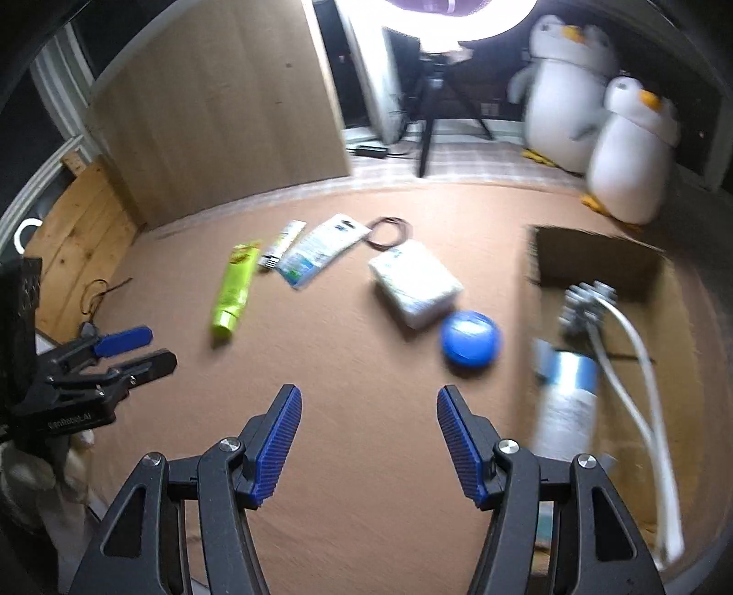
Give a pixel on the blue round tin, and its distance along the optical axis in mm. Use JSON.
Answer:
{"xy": [470, 339], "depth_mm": 222}

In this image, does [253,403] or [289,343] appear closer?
[253,403]

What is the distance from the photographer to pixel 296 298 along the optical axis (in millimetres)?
303

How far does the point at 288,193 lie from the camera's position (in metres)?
0.429

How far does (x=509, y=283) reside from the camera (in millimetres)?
253

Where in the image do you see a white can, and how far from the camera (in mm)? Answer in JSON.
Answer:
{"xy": [566, 408], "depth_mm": 153}

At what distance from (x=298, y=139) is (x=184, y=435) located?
439 mm

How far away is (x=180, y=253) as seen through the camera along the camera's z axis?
429 millimetres

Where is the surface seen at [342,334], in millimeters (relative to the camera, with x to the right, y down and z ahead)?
(-23, 15, 267)

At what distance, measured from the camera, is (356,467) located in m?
0.203

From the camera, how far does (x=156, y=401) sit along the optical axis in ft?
0.916

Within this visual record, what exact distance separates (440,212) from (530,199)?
0.422 ft

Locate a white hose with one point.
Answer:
(652, 386)

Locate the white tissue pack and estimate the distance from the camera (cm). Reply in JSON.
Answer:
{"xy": [415, 284], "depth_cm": 24.2}

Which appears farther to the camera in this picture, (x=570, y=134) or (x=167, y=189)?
(x=167, y=189)

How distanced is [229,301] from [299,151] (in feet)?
0.874

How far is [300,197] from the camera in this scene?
0.412 meters

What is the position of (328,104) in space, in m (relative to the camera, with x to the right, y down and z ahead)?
(-0.057, -0.310, 0.321)

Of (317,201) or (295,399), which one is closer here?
(295,399)

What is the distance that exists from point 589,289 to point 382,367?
0.190 metres

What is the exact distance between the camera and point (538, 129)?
30.4cm

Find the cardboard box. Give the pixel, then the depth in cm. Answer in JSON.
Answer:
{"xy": [596, 266], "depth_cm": 20.6}
